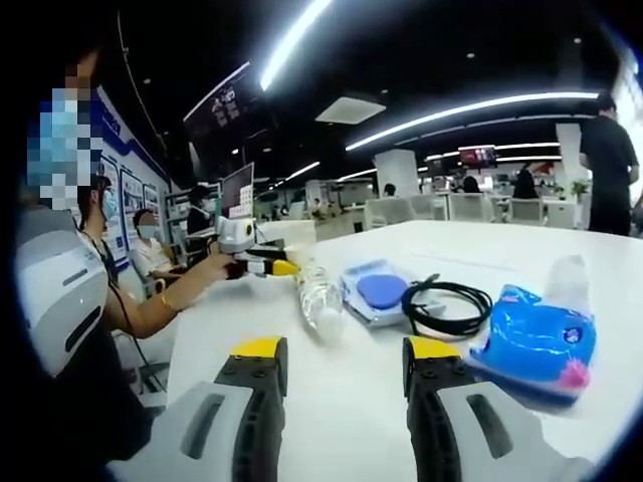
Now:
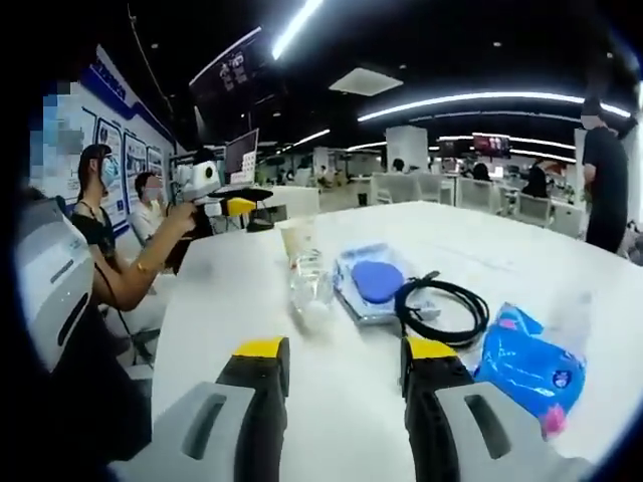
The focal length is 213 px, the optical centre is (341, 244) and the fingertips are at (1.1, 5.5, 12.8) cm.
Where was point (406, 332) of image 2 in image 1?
[416, 327]
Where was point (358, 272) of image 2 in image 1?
[363, 285]
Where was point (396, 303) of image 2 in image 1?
[403, 305]
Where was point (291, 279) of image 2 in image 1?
[301, 293]
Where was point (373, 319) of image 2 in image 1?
[383, 320]
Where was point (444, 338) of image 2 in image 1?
[451, 328]
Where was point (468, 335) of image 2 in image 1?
[475, 324]
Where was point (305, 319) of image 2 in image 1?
[317, 328]
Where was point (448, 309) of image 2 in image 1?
[453, 305]
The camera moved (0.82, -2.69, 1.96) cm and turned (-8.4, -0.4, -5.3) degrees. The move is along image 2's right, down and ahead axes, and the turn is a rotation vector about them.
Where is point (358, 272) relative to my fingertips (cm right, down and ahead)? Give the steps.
In image 1: (363, 285)
Lens distortion: small
With the camera's turn undone = (363, 285) rotated by (8.4, 0.4, 5.3) degrees = (362, 255)
Shift in y = 255 − 272 = -17 px
Pixels from centre = 255 − 244 = 11 px
Depth = (focal length × move down − pixels from centre × move ahead) / shift = (213 × (-2.69) − 11 × 1.96) / (-17) = (-572.97 − 21.56) / (-17) = -594.53 / (-17) = 35.0 cm
Right of the camera = (x − centre x) × depth / focal length = (358 − 341) × 35.0 / 213 = 2.8 cm
Down from the camera = (y − centre y) × depth / focal length = (272 − 244) × 35.0 / 213 = 4.6 cm
From the fingertips = (right, down, depth) − fingertips = (2.8, 4.6, 35.0) − (1.1, 5.5, 12.8) = (1.7, -0.9, 22.2) cm
Between the fingers? no
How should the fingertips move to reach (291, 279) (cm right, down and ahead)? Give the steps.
In image 1: (301, 293)
Lens distortion: small
With the camera's turn undone = (301, 293) rotated by (8.4, 0.4, 5.3) degrees = (301, 257)
Shift in y = 257 − 279 = -22 px
Pixels from centre = 257 − 244 = 13 px
Depth = (focal length × move down − pixels from centre × move ahead) / shift = (213 × (-2.69) − 13 × 1.96) / (-22) = (-572.97 − 25.48) / (-22) = -598.45 / (-22) = 27.2 cm
Right of the camera ≈ -6.5 cm
Down from the camera ≈ 4.6 cm
From the fingertips = (right, down, depth) − fingertips = (-6.5, 4.6, 27.2) − (1.1, 5.5, 12.8) = (-7.6, -0.9, 14.4) cm
Between the fingers? no
